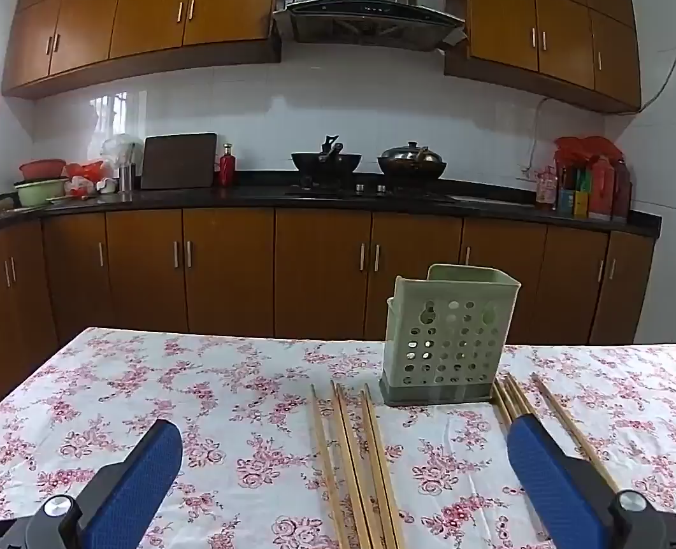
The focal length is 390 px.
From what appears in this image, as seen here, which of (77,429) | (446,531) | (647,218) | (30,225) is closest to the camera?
(446,531)

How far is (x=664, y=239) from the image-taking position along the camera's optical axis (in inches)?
58.35

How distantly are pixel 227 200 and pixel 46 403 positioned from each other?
1209 millimetres

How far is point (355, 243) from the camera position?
150.9cm

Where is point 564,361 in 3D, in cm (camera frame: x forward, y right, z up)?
(50.1, 33.5, -12.3)

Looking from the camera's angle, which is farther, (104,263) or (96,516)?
(104,263)

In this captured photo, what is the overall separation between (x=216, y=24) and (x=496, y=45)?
126.3cm

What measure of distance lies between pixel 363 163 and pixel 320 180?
39.1 centimetres

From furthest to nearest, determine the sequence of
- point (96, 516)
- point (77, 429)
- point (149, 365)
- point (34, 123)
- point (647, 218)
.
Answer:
point (34, 123) > point (647, 218) > point (149, 365) > point (77, 429) > point (96, 516)

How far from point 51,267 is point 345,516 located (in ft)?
5.971

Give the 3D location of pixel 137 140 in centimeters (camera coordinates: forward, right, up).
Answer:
(187.7, -109.9, 75.7)

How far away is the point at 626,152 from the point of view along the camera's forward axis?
1747 millimetres

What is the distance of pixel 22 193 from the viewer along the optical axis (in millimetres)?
1591

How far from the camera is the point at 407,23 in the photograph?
1470mm

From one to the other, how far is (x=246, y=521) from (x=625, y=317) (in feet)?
6.893

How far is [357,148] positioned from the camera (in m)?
1.951

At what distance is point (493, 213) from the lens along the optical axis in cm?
149.4

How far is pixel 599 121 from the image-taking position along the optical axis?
1.927 metres

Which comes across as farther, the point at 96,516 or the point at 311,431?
the point at 311,431

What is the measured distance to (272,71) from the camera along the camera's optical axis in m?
1.839

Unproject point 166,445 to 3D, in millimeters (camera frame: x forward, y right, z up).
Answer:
(91, -46, -45)

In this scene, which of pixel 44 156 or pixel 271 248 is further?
pixel 44 156

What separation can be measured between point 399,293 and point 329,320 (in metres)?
1.239
